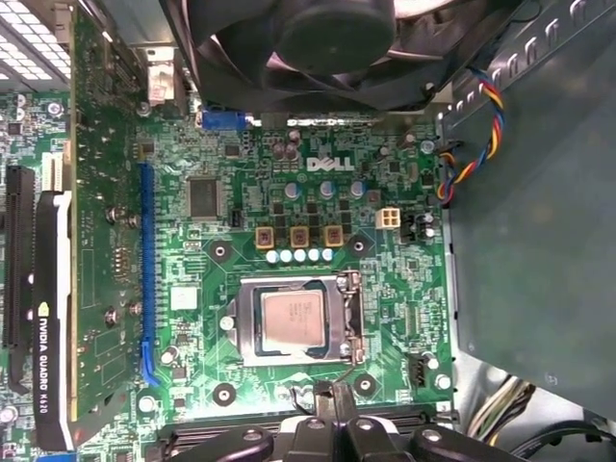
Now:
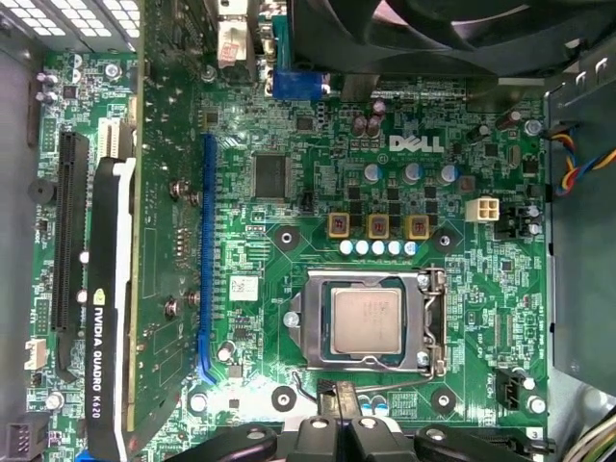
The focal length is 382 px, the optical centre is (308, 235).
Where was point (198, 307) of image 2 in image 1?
[141, 317]
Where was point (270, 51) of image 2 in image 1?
[196, 90]
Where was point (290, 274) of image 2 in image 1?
[225, 283]
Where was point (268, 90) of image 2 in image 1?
[198, 123]
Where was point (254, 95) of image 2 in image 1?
[186, 127]
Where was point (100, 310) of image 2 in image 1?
[44, 320]
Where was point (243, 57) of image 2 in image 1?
[172, 96]
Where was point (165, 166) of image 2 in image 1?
[100, 196]
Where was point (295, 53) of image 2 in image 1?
[206, 99]
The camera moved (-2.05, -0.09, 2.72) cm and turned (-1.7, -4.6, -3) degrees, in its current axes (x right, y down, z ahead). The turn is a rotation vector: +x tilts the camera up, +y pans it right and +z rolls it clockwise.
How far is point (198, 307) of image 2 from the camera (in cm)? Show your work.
Same point in image 1: (141, 317)
Lens distortion: small
Corrected for the turn = (141, 317) rotated by (1.7, 4.6, 3) degrees = (174, 295)
Shift in x = 174 - 198 = -24 px
Pixels from centre = 174 - 308 = -134 px
Depth = (focal length * move right - pixels from centre * move ahead) / shift = (382 * (-2.05) - (-134) * 2.72) / (-24) = (-783.1 - (-364.48)) / (-24) = -418.62 / (-24) = 17.4 cm
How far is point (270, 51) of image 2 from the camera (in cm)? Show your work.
Same point in image 1: (196, 90)
Lens distortion: small
Corrected for the turn = (196, 90) rotated by (1.7, 4.6, 3) degrees = (235, 75)
Shift in x = 235 - 270 = -35 px
Pixels from centre = 235 - 308 = -73 px
Depth = (focal length * move right - pixels from centre * move ahead) / shift = (382 * (-2.05) - (-73) * 2.72) / (-35) = (-783.1 - (-198.56)) / (-35) = -584.54 / (-35) = 16.7 cm
